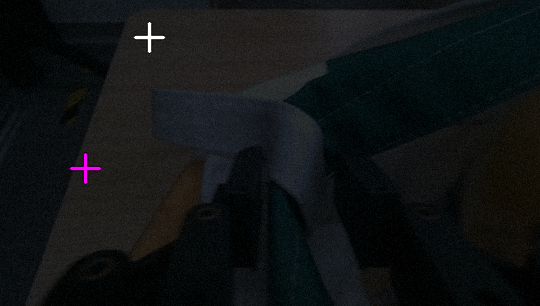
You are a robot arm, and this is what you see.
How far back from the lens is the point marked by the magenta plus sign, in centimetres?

19.5 cm.

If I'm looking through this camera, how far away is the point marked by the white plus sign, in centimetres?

29.1 cm.

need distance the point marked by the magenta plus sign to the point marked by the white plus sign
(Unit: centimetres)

16.4 cm.

